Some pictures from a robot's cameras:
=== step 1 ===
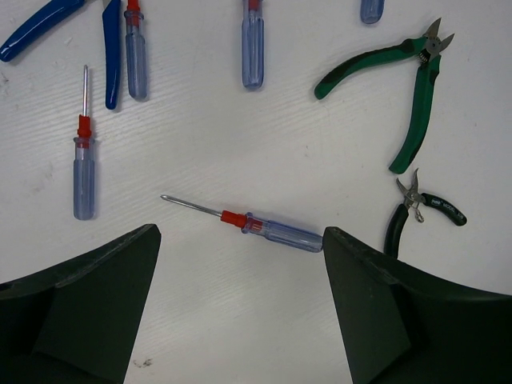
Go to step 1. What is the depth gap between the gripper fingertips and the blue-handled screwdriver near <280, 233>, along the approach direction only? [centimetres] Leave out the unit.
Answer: 7.5
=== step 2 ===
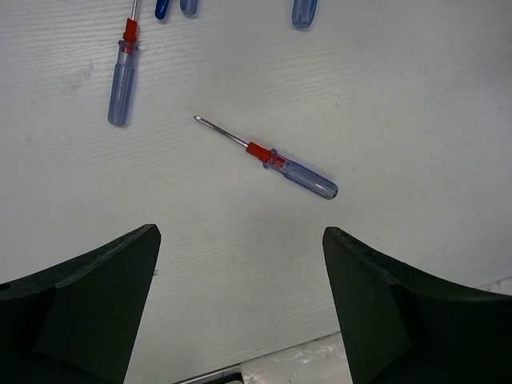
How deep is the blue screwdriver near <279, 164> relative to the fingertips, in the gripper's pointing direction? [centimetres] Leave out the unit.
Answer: 13.0
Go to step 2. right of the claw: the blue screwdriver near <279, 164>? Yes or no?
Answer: Yes
